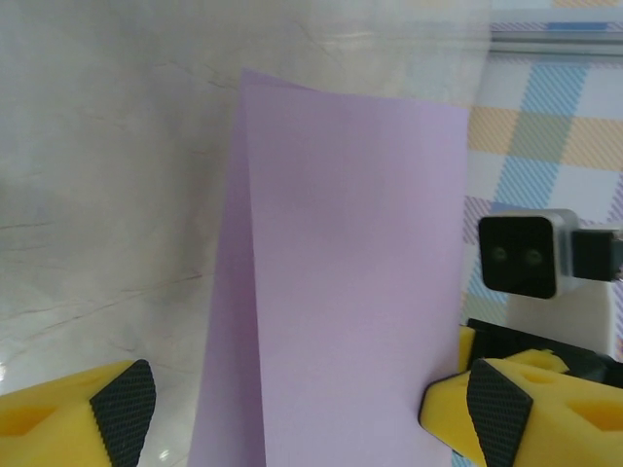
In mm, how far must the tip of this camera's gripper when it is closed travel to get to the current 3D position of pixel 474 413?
40

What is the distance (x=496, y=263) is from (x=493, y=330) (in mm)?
34

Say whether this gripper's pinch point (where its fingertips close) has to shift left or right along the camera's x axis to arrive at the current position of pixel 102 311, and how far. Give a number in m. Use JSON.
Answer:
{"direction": "left", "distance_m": 0.070}

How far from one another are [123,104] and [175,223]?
0.048m

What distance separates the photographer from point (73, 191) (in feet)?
0.363

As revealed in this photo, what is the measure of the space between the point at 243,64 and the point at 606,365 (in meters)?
0.192

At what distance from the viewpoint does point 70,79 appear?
10.2 centimetres

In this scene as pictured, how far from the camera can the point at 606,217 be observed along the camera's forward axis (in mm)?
606

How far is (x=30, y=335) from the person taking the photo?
0.363 ft

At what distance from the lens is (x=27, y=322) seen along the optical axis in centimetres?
10.9

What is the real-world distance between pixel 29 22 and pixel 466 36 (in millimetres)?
536

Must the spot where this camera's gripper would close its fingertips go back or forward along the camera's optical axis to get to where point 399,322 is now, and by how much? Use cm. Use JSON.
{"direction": "forward", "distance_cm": 3.7}

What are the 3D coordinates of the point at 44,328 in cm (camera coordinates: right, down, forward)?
(-7.9, 2.8, 11.4)

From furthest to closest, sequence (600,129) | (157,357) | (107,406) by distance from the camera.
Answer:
(600,129) → (157,357) → (107,406)

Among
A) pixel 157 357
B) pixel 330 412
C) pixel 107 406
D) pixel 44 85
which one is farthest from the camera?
pixel 157 357

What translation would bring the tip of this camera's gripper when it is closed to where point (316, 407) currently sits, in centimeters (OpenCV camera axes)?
(0.3, 1.9, 2.7)

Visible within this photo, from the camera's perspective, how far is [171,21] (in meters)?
0.124

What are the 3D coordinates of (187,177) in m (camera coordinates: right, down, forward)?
(-0.046, -0.022, 0.148)

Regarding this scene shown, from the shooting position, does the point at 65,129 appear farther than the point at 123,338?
No

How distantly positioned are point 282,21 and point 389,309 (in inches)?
5.32

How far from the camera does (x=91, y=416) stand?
0.068m

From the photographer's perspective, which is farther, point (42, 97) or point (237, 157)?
point (237, 157)

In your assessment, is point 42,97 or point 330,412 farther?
point 330,412

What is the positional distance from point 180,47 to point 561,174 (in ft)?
2.295

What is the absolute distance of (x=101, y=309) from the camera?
129 millimetres

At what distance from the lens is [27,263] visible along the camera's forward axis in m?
0.105

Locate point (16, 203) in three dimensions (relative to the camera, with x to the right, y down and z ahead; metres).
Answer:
(-0.076, -0.008, 0.099)
